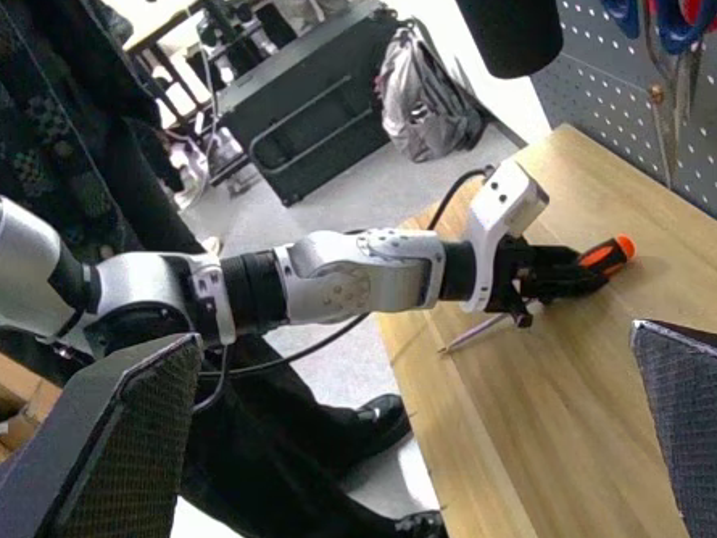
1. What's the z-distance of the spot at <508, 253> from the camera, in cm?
48.4 cm.
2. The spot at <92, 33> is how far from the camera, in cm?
81.3 cm.
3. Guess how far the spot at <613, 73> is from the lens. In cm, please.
54.7 cm.
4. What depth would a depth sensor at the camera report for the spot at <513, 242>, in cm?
48.6 cm.
